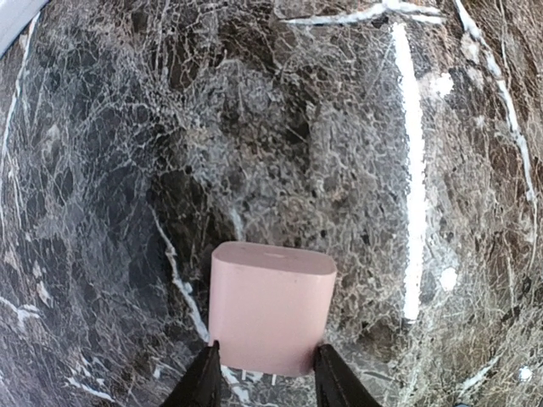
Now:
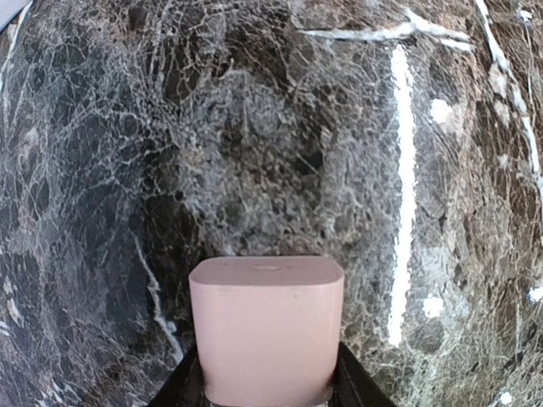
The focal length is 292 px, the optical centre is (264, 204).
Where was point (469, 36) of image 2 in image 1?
[440, 10]
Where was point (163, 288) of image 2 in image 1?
[179, 253]
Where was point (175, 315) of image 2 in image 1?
[190, 276]
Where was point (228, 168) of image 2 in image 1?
[229, 143]
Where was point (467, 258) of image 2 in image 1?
[451, 212]
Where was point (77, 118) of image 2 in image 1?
[94, 112]
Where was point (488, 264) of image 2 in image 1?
[473, 218]
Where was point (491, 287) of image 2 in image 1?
[478, 239]
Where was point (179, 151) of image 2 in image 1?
[186, 132]
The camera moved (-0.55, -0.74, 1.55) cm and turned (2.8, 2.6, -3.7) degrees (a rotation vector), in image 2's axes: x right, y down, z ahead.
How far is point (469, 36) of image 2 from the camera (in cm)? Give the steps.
Match in image 1: (440, 10)
Lens distortion: too large to triangulate
Estimated depth ≈ 8.6 cm
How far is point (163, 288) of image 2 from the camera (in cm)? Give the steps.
Match in image 1: (179, 253)
Lens distortion: too large to triangulate
Estimated depth ≈ 10.1 cm
